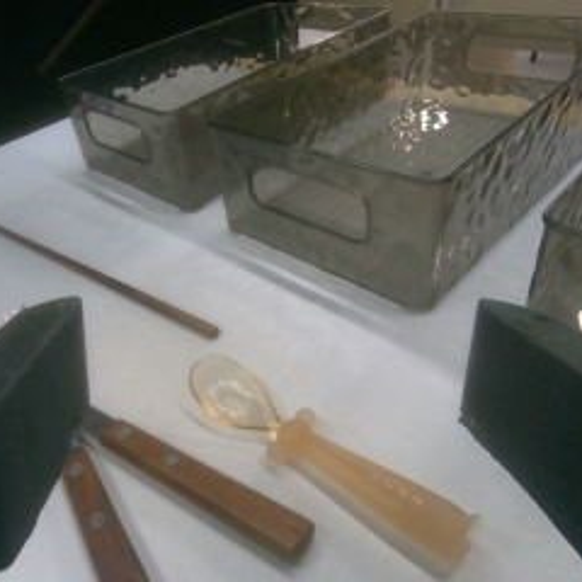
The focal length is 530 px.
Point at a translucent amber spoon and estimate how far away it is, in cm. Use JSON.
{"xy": [408, 515], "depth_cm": 18.1}
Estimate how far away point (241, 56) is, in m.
0.55
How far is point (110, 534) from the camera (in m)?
0.19
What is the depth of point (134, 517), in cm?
20.7
